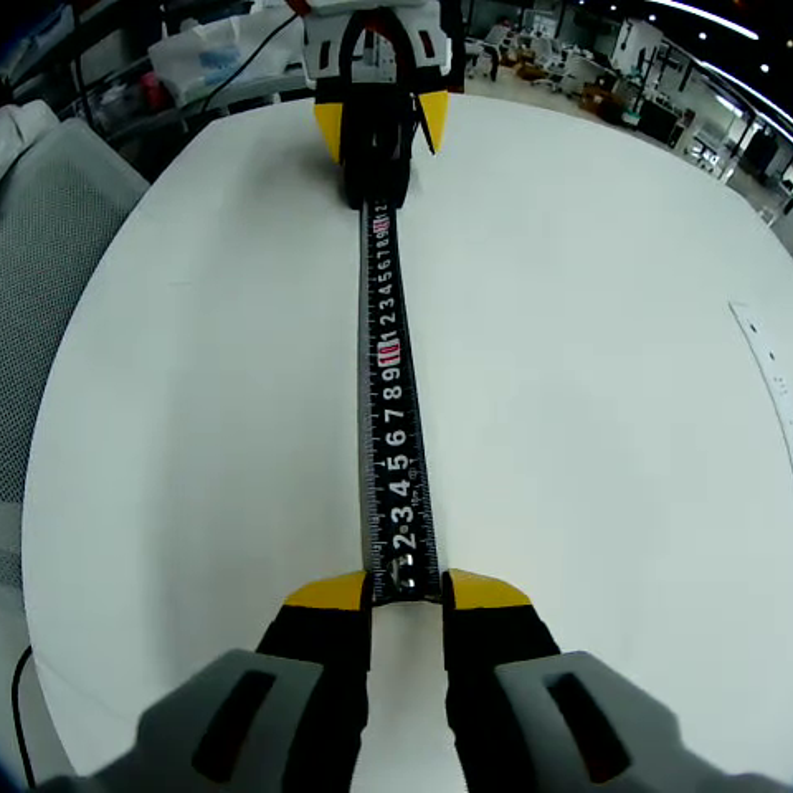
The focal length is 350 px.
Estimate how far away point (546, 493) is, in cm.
14.4
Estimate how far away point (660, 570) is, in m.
0.13
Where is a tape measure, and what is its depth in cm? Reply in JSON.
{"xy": [395, 488], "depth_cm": 12.8}
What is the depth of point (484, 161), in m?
0.27
